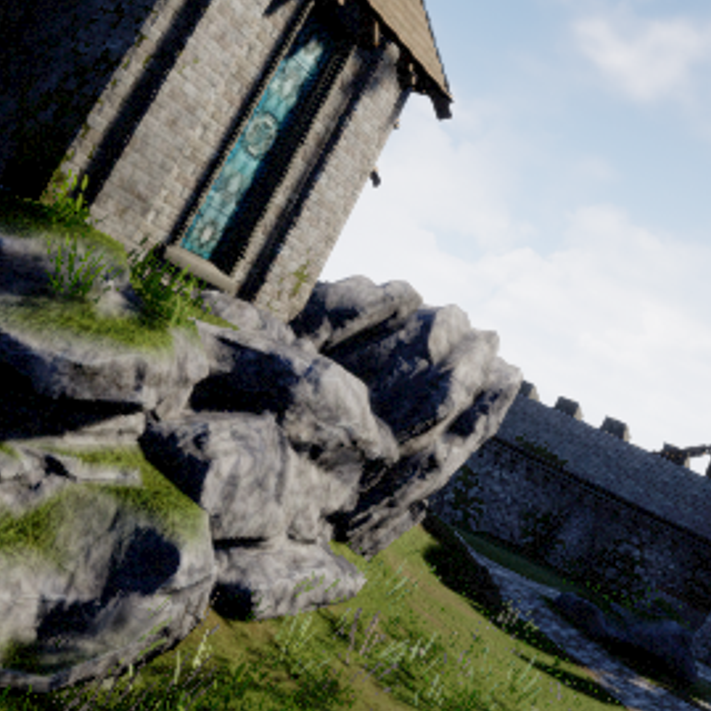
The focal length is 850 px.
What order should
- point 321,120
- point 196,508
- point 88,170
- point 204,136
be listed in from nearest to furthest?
point 196,508, point 88,170, point 204,136, point 321,120

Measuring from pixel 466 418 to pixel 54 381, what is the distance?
402 inches

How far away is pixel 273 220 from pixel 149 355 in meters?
5.74

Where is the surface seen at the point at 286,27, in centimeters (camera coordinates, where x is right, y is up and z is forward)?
(-114, 552, 1365)

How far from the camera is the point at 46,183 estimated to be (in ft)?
38.8

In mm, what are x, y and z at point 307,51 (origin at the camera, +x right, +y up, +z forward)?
(-825, 5402, 14429)

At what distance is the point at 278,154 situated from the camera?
14790mm

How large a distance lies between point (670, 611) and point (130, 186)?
22.2 metres

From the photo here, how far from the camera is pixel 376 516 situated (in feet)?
56.4

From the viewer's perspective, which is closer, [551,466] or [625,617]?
[625,617]

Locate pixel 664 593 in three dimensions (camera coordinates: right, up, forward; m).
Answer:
(13.62, -10.06, 37.74)

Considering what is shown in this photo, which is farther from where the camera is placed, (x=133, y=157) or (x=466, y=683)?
(x=466, y=683)

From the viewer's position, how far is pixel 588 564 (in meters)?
42.0

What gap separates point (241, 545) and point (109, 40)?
7400 mm

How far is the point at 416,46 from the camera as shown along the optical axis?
51.6 feet

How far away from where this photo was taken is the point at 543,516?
4381cm

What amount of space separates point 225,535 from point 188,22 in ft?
23.7

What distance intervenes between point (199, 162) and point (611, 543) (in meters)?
34.1

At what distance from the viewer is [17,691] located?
930cm

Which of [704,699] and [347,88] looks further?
[704,699]

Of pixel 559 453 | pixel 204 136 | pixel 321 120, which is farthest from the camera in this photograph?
pixel 559 453

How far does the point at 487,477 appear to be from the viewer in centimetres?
4592

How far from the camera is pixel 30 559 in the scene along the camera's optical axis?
964 centimetres
